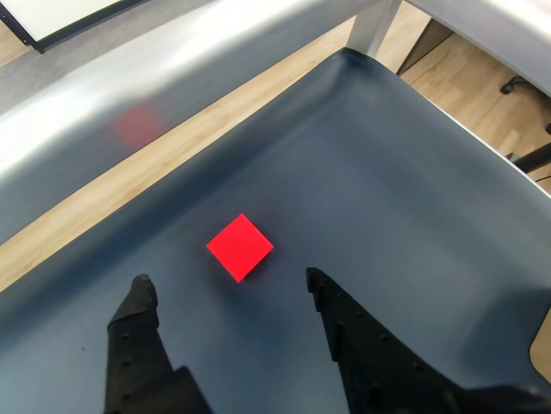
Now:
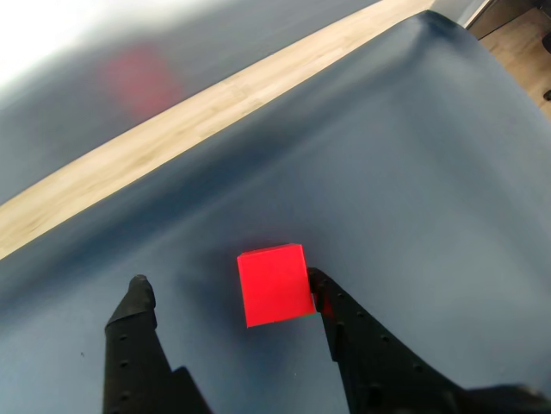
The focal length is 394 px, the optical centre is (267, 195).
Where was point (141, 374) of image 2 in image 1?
on the gripper
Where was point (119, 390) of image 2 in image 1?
on the gripper
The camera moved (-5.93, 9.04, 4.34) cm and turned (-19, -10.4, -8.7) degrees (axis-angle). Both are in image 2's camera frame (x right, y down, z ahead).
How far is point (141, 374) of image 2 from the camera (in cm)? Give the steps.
In image 1: it moves with the camera, so can't triangulate
Depth by eye ≈ 7.9 cm
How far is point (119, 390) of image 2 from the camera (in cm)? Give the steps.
In image 1: it moves with the camera, so can't triangulate
Depth by eye ≈ 7.3 cm
